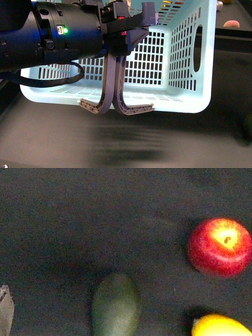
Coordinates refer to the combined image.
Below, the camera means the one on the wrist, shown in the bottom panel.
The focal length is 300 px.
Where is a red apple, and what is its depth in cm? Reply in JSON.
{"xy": [221, 246], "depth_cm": 36.1}
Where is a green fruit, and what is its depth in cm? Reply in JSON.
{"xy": [116, 314], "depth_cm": 32.4}
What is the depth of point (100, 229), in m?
0.43
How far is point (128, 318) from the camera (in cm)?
32.6
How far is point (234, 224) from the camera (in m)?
0.38
